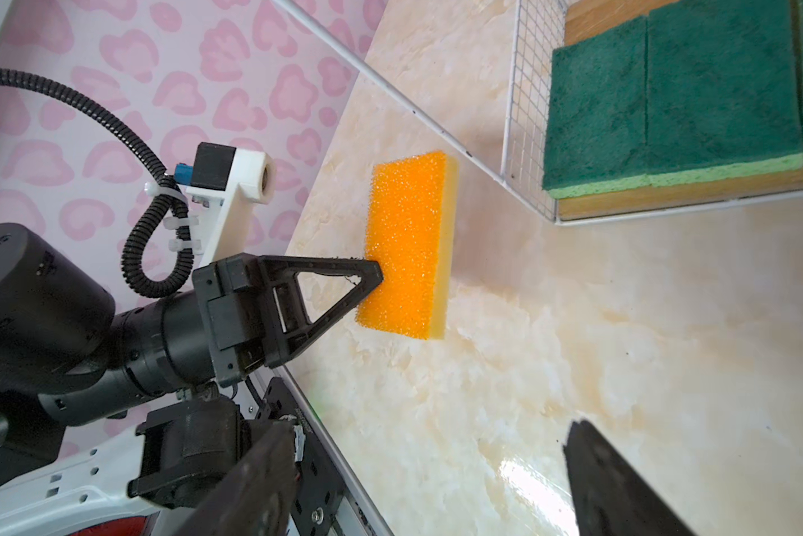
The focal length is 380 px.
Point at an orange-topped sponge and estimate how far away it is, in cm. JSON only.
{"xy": [414, 186], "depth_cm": 25.8}
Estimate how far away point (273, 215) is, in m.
0.685
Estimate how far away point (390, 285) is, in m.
0.258
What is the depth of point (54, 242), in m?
0.512
